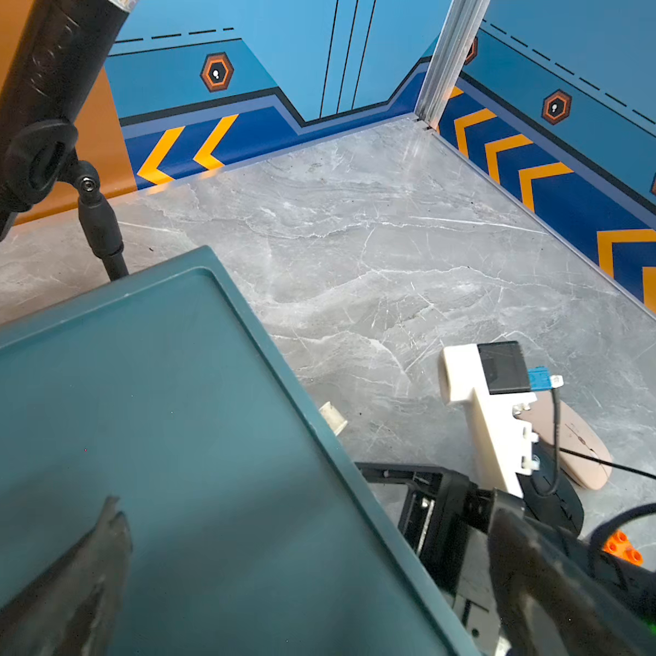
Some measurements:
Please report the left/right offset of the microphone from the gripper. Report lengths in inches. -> Left: 6.2 inches.
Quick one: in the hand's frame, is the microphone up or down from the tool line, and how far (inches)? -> Up: 2.9 inches.
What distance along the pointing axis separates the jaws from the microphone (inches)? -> 6.1 inches.
